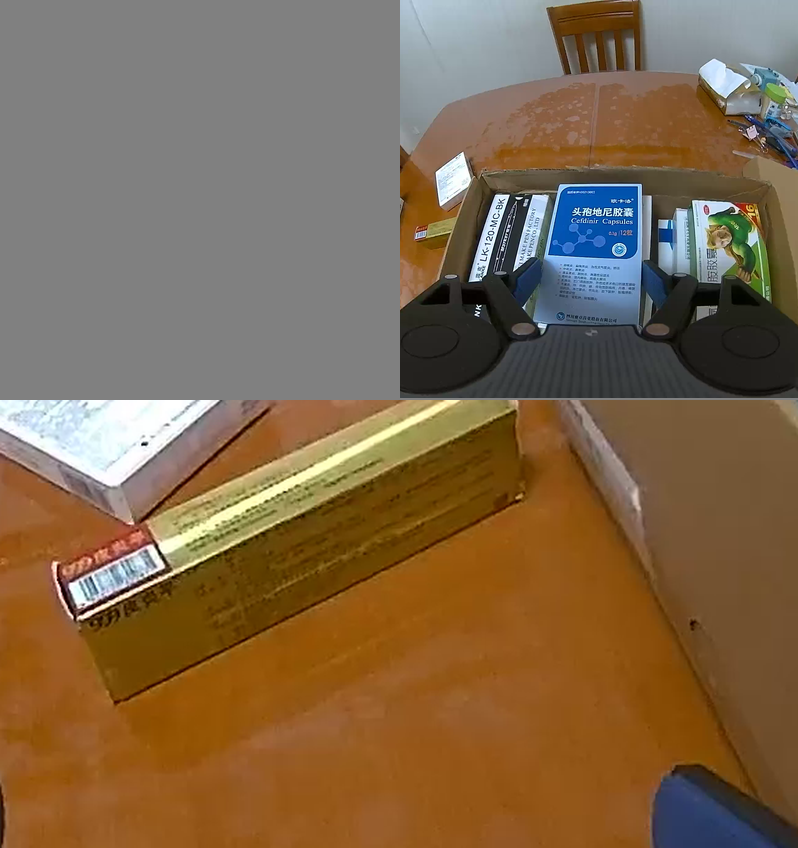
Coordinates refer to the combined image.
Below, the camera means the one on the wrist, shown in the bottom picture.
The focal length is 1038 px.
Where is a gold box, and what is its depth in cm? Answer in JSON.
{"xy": [299, 525], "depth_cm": 27.2}
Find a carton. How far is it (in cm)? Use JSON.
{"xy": [757, 512], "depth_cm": 18.4}
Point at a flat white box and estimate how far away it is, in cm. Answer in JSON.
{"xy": [119, 409], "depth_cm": 34.6}
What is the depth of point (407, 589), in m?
0.29
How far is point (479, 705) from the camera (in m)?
0.26
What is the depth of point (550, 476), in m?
0.32
